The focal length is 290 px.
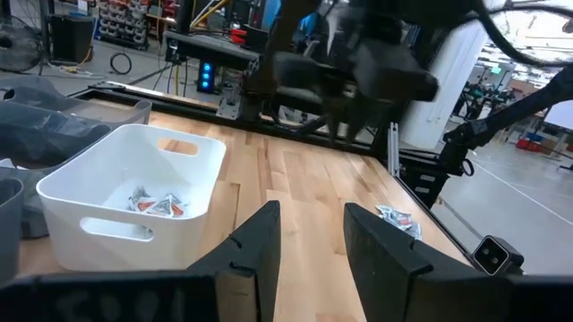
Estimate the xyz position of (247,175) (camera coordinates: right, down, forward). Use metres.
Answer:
(-0.081, 0.023, 0.562)

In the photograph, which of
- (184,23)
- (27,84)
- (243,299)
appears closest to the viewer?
(243,299)

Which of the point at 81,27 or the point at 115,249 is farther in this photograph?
the point at 81,27

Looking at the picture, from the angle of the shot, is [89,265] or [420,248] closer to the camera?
[420,248]

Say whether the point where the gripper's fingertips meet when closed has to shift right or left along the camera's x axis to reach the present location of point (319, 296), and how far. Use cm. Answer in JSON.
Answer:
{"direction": "right", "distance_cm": 2.6}

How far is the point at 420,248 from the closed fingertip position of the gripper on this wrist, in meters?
0.04

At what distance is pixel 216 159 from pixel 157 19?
13.887 feet

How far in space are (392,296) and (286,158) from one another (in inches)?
23.68

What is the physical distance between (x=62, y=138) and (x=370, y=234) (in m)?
0.49

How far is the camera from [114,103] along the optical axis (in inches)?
27.75

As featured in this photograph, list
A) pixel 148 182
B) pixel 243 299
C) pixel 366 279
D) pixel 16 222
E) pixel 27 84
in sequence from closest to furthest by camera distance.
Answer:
pixel 243 299 < pixel 366 279 < pixel 16 222 < pixel 148 182 < pixel 27 84

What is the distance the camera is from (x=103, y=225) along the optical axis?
0.989 feet

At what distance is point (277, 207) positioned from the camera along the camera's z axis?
0.326 feet

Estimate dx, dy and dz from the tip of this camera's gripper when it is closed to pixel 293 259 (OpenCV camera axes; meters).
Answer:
(-0.005, 0.112, 0.285)

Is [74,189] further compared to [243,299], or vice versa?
[74,189]

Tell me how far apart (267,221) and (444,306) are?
0.05m

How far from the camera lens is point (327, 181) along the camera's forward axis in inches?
24.74

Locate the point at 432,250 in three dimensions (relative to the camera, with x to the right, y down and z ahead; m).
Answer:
(0.035, 0.021, 0.069)

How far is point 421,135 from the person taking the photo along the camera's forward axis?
3.59 metres

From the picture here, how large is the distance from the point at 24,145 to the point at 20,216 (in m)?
0.23

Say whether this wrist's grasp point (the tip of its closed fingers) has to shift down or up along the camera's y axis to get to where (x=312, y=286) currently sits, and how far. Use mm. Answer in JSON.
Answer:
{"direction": "down", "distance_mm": 135}

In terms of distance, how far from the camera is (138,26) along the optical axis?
12.461 feet

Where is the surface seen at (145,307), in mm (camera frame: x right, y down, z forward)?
(-18, 18, 36)

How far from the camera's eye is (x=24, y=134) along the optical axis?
0.42 m

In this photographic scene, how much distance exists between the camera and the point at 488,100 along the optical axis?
3742mm

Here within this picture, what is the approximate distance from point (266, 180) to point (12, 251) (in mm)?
372

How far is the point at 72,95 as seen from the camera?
63.3 cm
